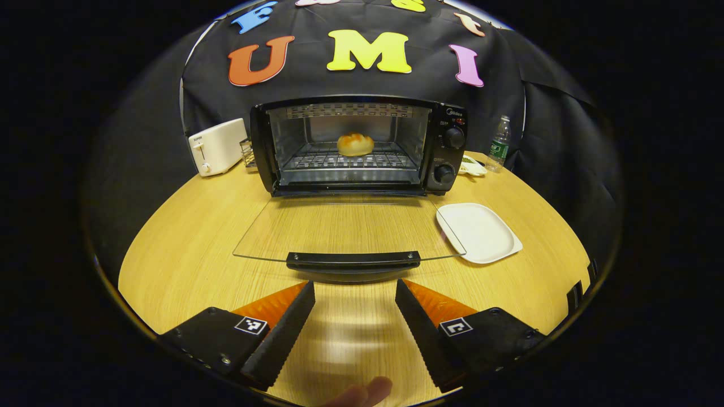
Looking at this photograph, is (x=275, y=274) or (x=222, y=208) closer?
(x=275, y=274)

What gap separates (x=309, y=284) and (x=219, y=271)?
15.4cm

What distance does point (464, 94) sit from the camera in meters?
0.52

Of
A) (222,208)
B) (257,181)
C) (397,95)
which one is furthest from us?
(397,95)

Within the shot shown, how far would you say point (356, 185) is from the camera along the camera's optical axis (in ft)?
0.96

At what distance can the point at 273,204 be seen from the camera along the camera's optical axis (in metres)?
0.29

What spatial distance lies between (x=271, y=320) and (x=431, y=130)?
0.967 ft

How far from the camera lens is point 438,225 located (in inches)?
9.92

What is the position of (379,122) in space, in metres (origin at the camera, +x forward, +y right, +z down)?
(0.406, 0.050, -0.244)

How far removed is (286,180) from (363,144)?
0.531ft

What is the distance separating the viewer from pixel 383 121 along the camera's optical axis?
0.40 meters

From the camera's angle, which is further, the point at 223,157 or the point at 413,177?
the point at 223,157

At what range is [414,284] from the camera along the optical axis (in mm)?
129

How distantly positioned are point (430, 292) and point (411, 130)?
11.77 inches

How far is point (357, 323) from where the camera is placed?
0.464ft

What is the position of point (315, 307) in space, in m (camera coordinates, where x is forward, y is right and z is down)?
(0.155, -0.044, 0.115)

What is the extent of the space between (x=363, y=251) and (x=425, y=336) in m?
0.15

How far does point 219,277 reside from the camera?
165 millimetres

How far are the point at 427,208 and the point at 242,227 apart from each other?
306mm

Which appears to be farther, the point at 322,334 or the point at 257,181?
the point at 257,181

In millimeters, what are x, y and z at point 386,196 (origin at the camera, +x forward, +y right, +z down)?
(314, 48, -23)

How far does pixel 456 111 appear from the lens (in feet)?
0.65

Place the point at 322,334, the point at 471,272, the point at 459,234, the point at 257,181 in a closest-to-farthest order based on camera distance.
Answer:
the point at 322,334, the point at 471,272, the point at 459,234, the point at 257,181
